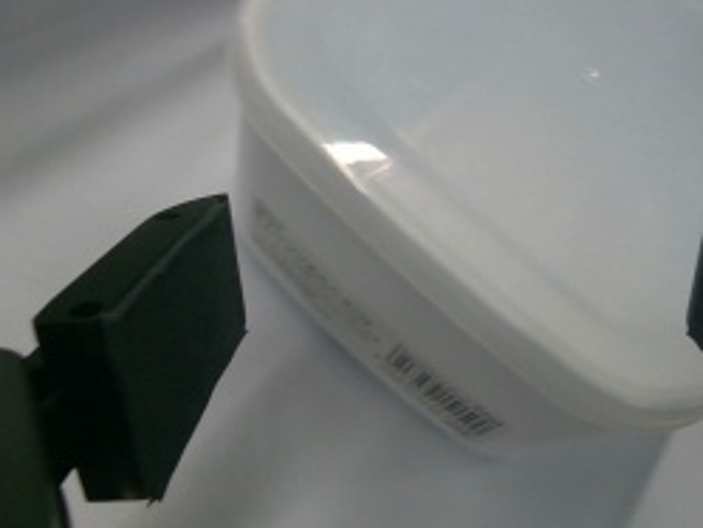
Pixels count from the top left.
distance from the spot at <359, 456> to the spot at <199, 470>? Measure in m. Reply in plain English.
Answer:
About 0.03 m apart.
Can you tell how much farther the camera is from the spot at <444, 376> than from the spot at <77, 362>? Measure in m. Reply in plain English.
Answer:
Close to 0.05 m.
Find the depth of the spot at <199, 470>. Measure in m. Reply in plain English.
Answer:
0.14 m, roughly.
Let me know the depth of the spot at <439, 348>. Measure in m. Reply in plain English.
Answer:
The spot at <439, 348> sits about 0.12 m away.
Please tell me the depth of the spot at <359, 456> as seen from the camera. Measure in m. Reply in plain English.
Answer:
It's 0.14 m away.
